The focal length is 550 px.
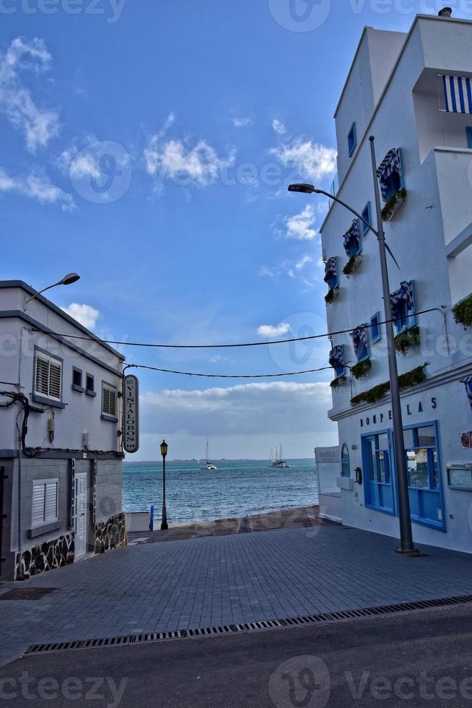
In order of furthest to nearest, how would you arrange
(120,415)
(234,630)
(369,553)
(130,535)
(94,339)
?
(130,535), (120,415), (94,339), (369,553), (234,630)

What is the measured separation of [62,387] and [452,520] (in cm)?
1040

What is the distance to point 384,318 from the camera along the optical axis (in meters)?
17.3

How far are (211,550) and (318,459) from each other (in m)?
11.5

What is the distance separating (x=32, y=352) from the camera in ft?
42.7

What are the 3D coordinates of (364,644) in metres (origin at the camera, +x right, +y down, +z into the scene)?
(1.49, 3.37, 6.37)

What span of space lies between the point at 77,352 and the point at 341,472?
12237mm

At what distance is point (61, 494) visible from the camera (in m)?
14.7

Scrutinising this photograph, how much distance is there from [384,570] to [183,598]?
13.4ft

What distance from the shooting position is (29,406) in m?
12.5

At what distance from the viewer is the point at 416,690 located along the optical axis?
196 inches

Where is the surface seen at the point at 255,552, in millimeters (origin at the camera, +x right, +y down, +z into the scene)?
(521, 5200, 14383)

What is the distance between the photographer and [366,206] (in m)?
18.3

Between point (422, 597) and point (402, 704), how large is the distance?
13.1ft

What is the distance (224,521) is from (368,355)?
15.9 m

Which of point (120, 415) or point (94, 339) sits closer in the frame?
point (94, 339)

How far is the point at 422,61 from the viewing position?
1387 centimetres

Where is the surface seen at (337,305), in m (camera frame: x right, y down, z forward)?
(4.19, -2.01, 22.62)

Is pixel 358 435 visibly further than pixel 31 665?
Yes

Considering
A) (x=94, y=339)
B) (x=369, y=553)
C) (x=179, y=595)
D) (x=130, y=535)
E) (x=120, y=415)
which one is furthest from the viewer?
(x=130, y=535)

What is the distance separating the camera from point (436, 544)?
528 inches

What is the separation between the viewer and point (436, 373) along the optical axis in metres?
13.0

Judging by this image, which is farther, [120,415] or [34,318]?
[120,415]
